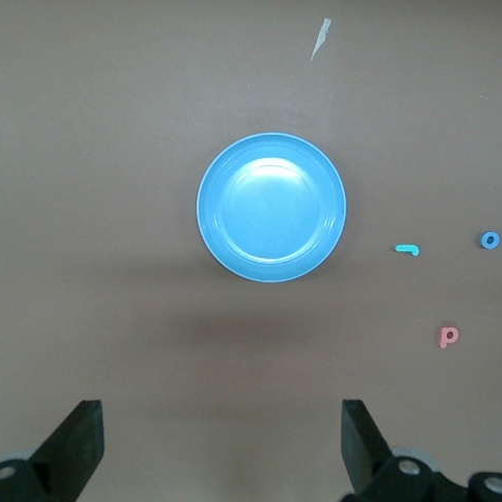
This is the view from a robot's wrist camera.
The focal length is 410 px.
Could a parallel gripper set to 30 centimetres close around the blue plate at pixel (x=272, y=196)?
yes
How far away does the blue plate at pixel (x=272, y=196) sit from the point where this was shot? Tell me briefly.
Looks like 54.7 centimetres.
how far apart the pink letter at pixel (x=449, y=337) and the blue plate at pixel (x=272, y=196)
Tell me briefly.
Approximately 33.4 centimetres.
